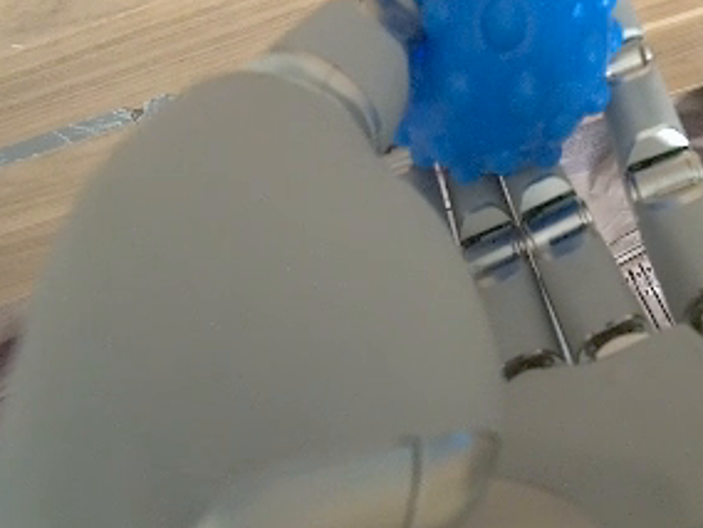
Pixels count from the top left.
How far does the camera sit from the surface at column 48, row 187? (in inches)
17.5
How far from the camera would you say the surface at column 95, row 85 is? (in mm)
331
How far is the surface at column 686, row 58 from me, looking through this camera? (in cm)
42.0
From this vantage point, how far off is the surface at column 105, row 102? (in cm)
34.9
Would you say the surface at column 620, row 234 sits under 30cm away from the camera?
no
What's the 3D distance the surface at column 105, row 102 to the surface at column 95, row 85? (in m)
0.019
